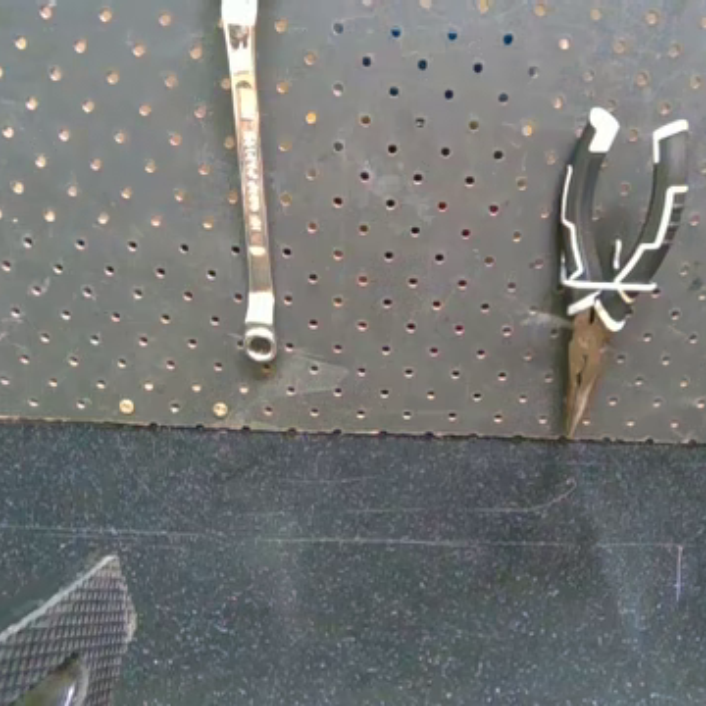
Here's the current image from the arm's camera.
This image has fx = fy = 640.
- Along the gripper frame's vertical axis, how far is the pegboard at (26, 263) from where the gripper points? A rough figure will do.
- Down: 3 cm
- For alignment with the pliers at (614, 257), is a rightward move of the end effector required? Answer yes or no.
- Yes
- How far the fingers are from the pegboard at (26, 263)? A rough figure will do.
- Approximately 31 cm
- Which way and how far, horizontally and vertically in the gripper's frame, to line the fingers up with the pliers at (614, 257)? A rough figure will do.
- Right: 8 cm, down: 3 cm
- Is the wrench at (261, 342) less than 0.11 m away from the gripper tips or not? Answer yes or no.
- No
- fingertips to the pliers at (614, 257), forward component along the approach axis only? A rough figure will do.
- Approximately 25 cm
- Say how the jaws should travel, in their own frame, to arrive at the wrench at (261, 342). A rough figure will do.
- Left: 10 cm, down: 7 cm, forward: 23 cm
